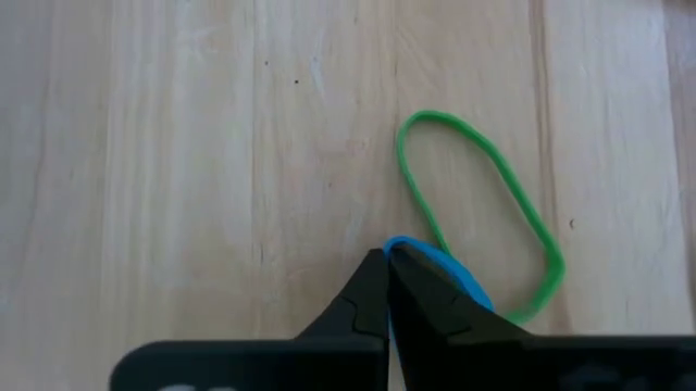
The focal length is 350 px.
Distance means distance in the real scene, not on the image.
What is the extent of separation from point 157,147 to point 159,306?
4.2cm

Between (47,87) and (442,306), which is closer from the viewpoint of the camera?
(442,306)

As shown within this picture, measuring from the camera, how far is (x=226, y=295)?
92mm

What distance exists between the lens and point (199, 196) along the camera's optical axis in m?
0.09

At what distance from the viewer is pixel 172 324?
0.300 feet

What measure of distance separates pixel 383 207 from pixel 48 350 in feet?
0.31

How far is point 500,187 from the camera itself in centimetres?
9.7

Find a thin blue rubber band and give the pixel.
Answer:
[455, 273]

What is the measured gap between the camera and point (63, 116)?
92 millimetres

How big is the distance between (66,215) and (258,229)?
50mm

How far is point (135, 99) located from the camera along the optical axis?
0.09 m

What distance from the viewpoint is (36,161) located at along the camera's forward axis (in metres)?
0.09

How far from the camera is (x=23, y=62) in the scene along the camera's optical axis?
0.303 feet

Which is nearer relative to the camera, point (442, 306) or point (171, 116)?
point (442, 306)

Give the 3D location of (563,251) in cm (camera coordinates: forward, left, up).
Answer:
(9.7, -5.9, -1.5)

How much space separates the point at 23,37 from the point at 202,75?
4.9 cm

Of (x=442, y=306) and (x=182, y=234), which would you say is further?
(x=182, y=234)

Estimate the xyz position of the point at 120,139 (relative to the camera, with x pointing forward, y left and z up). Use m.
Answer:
(0.092, 0.061, 0.016)

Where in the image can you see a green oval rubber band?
[477, 212]
